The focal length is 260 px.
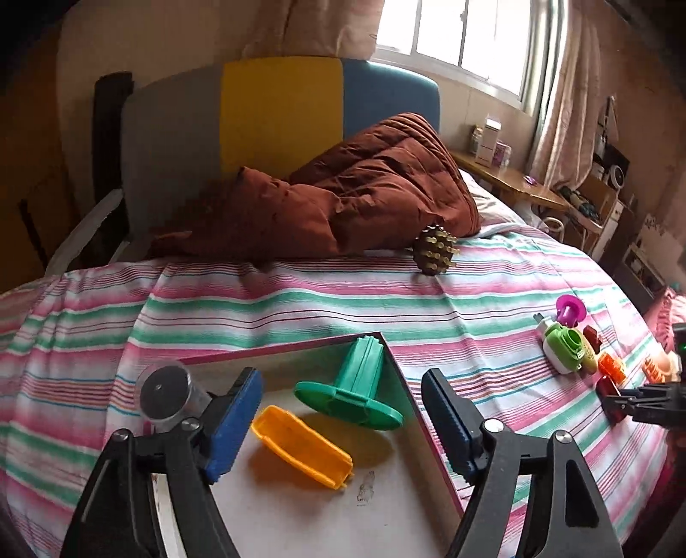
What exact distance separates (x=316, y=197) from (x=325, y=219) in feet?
0.101

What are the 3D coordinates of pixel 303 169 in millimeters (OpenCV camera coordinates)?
(-85, -296, 541)

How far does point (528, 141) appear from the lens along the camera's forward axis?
1.108 m

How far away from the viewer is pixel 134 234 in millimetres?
688

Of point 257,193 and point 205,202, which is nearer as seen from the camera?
point 257,193

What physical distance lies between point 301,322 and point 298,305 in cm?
1.9

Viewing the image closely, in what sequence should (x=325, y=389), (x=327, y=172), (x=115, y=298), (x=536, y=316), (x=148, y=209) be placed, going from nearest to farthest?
(x=325, y=389)
(x=115, y=298)
(x=536, y=316)
(x=327, y=172)
(x=148, y=209)

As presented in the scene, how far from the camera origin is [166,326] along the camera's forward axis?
8.92 inches

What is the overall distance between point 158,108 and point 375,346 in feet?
3.001

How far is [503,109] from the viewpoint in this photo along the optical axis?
3.181 feet

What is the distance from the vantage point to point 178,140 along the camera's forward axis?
578 millimetres

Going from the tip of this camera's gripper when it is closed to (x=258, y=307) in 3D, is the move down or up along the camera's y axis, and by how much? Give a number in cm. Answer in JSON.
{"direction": "up", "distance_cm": 2.8}

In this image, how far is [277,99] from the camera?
1.956 feet

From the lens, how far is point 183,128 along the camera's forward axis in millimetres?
563

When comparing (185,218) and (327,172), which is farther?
(185,218)

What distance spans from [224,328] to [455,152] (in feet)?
4.057

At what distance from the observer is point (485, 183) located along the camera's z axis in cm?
85.7

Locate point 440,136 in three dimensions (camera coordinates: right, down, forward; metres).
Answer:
(0.489, -0.804, 1.045)

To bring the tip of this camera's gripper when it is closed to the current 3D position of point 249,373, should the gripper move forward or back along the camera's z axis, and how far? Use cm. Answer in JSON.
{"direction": "back", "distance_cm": 2.8}

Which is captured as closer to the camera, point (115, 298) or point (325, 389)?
point (325, 389)

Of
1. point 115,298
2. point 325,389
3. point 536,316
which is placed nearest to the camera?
point 325,389

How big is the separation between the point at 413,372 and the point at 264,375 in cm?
12.7

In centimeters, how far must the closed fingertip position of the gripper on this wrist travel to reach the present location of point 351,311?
14.0

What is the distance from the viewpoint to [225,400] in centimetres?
8.5

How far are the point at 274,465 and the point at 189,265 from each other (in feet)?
0.854

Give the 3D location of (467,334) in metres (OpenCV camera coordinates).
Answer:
(0.135, 0.036, 0.257)

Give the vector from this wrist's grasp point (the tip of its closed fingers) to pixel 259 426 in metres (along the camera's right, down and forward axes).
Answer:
(-0.052, 0.045, 0.019)
